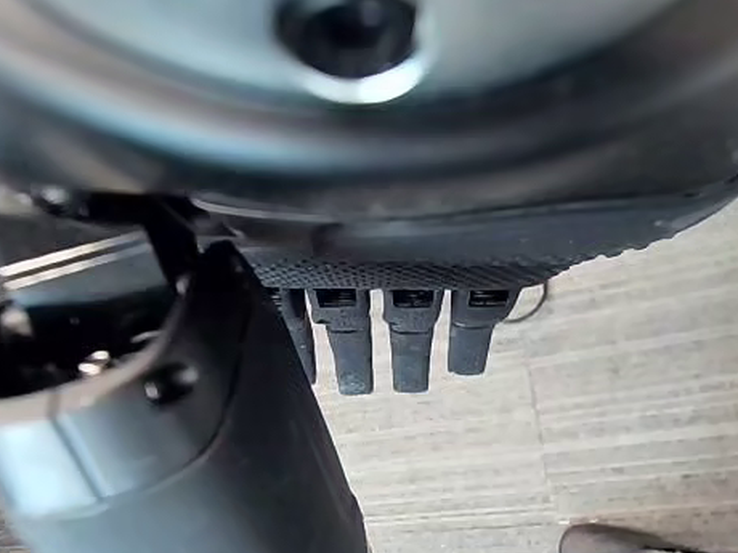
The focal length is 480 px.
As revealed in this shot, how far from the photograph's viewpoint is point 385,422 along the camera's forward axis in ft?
2.198

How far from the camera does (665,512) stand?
49.8cm

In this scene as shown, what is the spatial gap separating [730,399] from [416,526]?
40.3 cm

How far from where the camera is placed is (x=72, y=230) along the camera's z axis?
2.14 inches

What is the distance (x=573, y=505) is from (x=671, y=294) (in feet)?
0.894

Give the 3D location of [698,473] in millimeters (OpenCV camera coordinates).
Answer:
(360, 215, 495)

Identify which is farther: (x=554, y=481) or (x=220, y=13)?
(x=554, y=481)

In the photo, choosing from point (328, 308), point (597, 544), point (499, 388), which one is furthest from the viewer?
point (499, 388)

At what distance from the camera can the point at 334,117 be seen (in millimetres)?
49

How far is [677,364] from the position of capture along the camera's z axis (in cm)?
52.9

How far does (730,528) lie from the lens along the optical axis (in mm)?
471

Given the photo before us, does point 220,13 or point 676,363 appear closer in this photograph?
point 220,13

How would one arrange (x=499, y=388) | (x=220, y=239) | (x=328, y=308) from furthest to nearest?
1. (x=499, y=388)
2. (x=328, y=308)
3. (x=220, y=239)

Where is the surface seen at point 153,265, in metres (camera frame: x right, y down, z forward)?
(-0.023, -0.001, 0.054)

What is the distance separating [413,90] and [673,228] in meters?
0.045

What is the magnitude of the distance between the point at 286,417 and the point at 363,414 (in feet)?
2.144

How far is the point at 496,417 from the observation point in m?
0.602

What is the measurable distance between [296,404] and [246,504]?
1.4 cm

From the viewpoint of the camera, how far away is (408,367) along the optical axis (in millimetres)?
156

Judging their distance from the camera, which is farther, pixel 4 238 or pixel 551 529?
pixel 551 529

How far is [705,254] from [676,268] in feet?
0.107

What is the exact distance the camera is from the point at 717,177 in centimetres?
5.8

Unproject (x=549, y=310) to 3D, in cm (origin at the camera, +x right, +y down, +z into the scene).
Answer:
(22.9, 4.3, 60.5)
